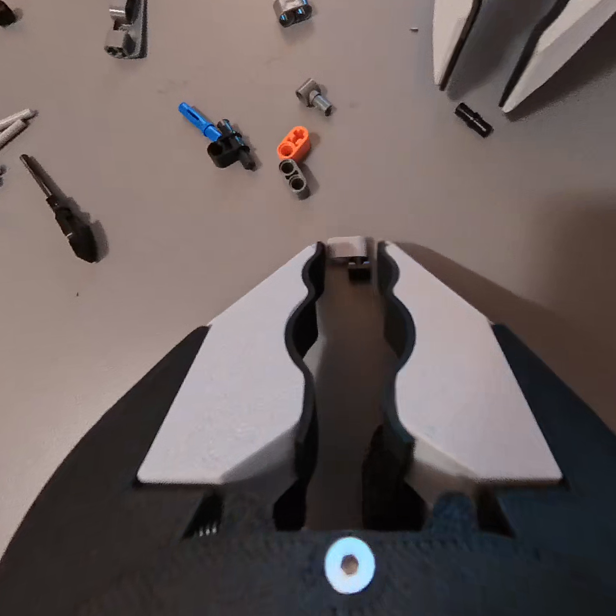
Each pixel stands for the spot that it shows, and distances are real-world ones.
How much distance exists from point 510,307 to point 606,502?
3.70 inches

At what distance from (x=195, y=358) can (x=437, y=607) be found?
62 millimetres

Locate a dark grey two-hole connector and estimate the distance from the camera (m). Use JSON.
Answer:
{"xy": [297, 175], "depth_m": 0.153}

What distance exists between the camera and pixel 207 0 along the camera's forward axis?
182mm

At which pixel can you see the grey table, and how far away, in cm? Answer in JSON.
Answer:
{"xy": [598, 276], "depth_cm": 13.6}

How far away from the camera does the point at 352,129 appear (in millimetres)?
161

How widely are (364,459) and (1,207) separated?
0.584 ft

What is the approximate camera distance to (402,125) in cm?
15.8

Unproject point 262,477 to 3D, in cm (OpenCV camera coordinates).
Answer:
(-0.7, 2.8, 7.0)

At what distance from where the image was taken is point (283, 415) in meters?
0.075

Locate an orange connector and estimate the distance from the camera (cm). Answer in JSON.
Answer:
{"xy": [294, 142], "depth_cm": 15.8}

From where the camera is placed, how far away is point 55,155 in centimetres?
18.0

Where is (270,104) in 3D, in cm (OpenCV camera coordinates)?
(-1.4, -8.7, 16.9)

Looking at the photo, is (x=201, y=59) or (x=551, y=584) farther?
(x=201, y=59)

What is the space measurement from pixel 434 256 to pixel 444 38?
76 millimetres

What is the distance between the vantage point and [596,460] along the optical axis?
6.1cm

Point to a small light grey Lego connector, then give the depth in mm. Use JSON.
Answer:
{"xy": [348, 246], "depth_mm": 149}

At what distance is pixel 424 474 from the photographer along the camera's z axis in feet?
0.225

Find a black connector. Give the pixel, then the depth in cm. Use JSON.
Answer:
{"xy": [225, 153], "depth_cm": 15.9}

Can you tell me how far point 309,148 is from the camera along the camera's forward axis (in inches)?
6.36
